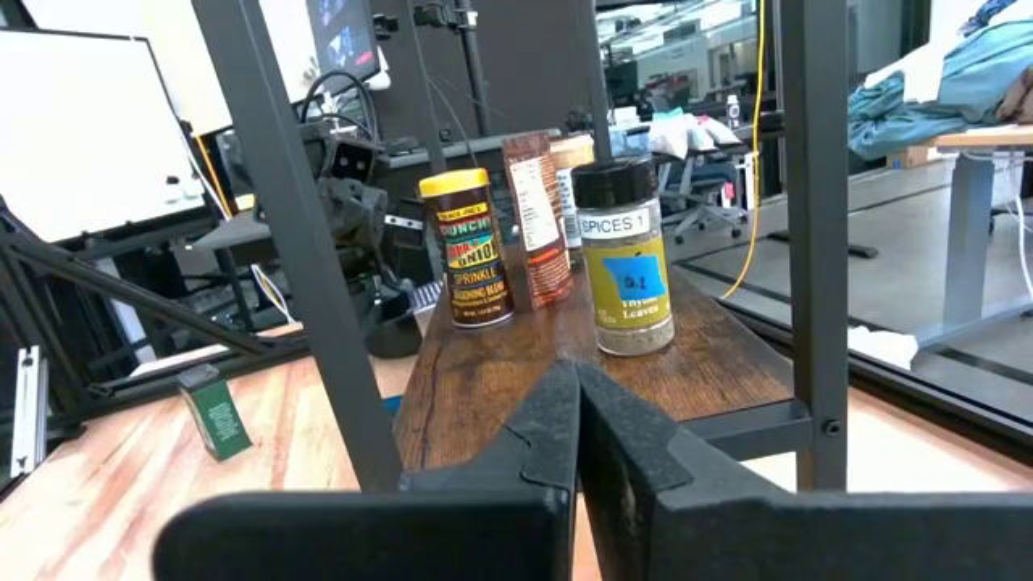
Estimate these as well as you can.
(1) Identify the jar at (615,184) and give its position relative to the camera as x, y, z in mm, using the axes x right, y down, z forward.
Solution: (42, -52, 249)
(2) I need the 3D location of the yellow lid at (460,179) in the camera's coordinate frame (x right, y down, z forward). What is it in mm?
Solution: (-44, -75, 346)
